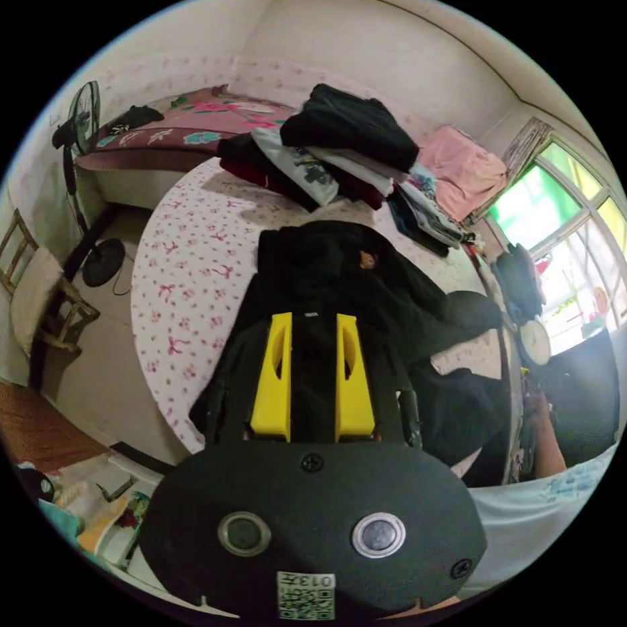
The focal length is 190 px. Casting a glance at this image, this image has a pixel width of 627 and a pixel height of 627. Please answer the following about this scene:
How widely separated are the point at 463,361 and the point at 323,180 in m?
0.657

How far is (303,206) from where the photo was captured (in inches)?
16.24

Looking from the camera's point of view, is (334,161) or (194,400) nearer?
(194,400)

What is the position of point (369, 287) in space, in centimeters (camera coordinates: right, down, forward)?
(10.8, -5.0, 35.1)

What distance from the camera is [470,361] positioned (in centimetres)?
48.4

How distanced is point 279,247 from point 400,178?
35.7 cm

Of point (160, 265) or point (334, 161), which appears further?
point (334, 161)

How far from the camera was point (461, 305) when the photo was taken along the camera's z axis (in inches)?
18.82

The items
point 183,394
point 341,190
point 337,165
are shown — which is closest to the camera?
point 183,394

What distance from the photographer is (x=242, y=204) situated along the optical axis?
377 millimetres

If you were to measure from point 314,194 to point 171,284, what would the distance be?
34.8 cm

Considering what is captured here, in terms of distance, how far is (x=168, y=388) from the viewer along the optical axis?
0.200 m

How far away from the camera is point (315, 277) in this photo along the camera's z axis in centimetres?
31.1

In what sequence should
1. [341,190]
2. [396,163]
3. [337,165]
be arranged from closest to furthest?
[396,163], [337,165], [341,190]

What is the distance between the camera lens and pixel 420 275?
0.437 meters

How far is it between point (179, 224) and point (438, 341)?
631 mm

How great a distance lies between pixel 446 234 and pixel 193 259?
2.609 feet

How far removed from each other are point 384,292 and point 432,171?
7.331 ft

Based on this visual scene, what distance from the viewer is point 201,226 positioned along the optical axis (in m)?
0.316

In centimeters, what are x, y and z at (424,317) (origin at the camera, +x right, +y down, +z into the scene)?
(24.7, 0.9, 37.7)

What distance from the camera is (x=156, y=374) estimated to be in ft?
0.656

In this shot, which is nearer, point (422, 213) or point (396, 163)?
point (396, 163)

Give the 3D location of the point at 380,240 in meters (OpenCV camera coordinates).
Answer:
(0.162, -0.177, 0.422)
